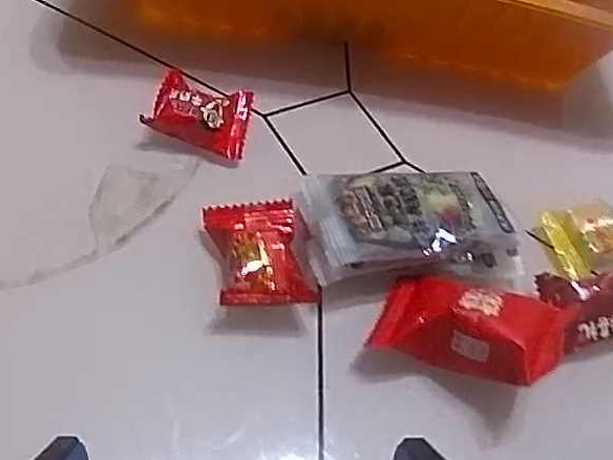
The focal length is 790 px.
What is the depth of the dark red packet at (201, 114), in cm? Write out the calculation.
Real span ≈ 3.9 cm
Endpoints: (154, 101), (247, 127)
Span in the image = √((247 − 154)² + (127 − 101)²) = 97 px
Depth = focal length × real span / span in the image = 790 × 3.9 / 97 = 31.8 cm
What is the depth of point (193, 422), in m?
0.256
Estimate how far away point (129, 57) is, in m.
0.347
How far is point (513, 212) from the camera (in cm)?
32.6
